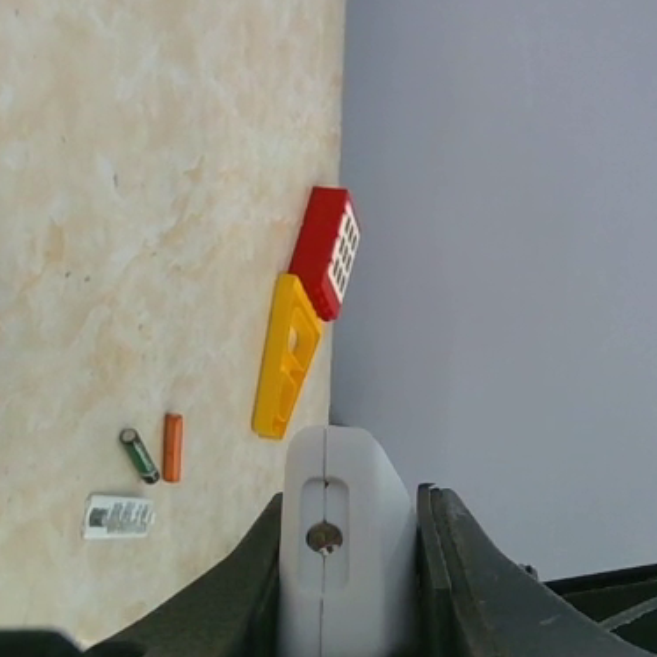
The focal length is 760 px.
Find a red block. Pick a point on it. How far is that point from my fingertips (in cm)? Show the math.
Where the fingertips would meet: at (369, 506), depth ≈ 14.9 cm
Red block: at (325, 250), depth ≈ 64.1 cm
Forward = object depth − fingertip depth = 64.1 − 14.9 = 49.2 cm
Right of the fingertips ≈ -3.6 cm
Down from the fingertips ≈ -15.2 cm
Distance = √(forward² + right² + down²) = √(49.2² + (-3.6)² + (-15.2)²) = 51.6 cm
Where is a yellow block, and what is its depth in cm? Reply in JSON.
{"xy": [287, 355], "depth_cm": 63.7}
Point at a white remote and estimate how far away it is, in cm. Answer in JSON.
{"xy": [339, 592], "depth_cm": 10.3}
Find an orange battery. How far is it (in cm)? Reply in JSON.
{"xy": [173, 445], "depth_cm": 47.7}
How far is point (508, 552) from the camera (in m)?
0.879
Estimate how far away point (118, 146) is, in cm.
38.3
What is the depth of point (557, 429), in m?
0.815
